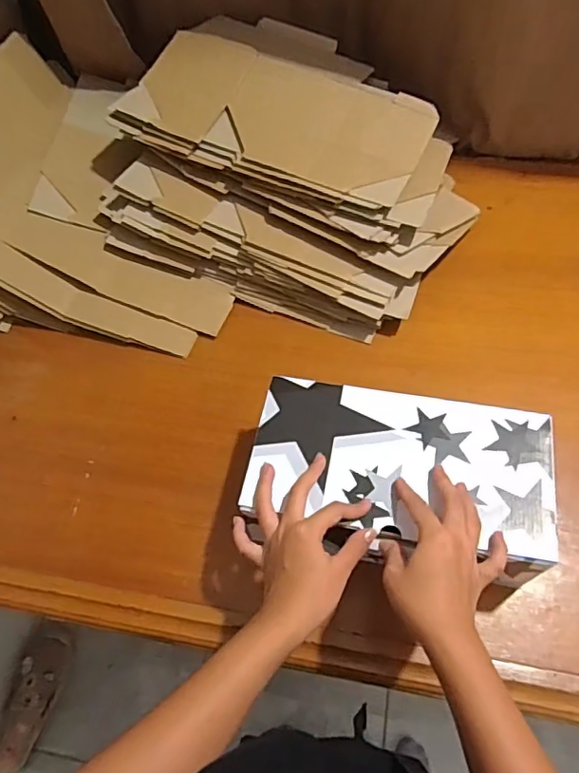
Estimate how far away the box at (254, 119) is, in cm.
73.0
